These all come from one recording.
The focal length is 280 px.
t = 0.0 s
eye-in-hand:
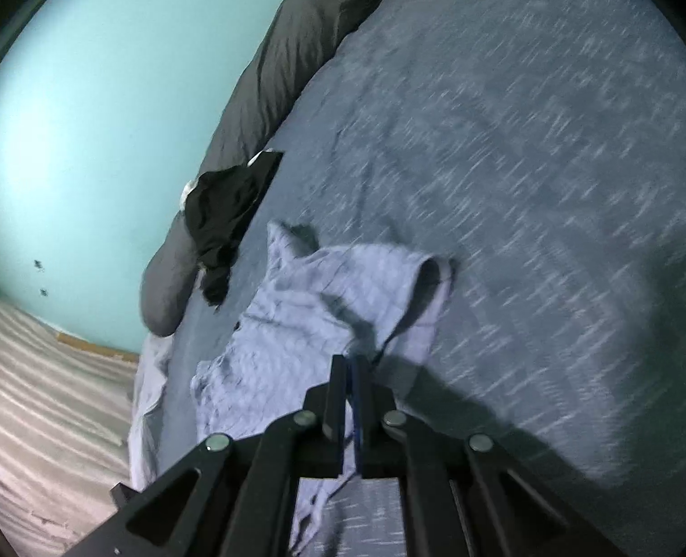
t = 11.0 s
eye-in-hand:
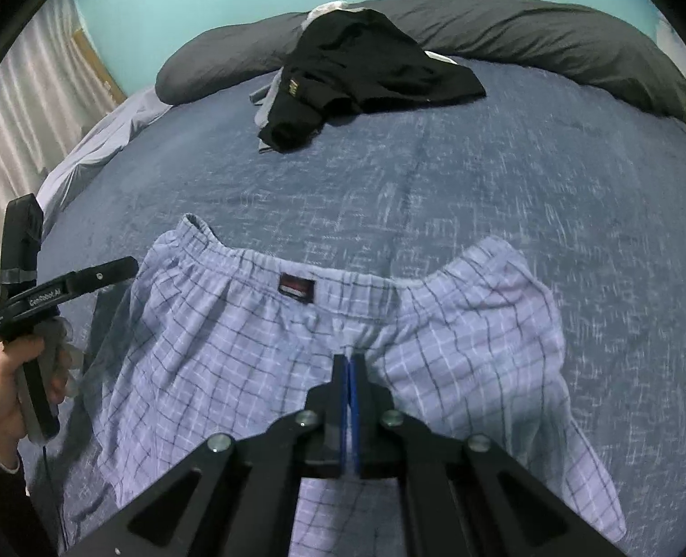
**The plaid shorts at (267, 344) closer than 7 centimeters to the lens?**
no

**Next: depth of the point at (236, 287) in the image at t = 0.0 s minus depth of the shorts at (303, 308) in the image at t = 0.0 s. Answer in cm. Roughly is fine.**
24

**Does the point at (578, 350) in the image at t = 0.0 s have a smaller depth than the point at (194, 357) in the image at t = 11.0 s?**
yes

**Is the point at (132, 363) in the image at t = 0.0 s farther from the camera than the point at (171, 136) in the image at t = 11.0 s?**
yes

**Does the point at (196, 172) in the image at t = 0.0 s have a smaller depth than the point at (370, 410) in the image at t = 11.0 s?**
no

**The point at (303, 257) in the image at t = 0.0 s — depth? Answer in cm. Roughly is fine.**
21

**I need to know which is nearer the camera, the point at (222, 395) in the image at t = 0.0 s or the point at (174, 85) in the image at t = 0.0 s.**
point at (222, 395) in the image at t = 0.0 s

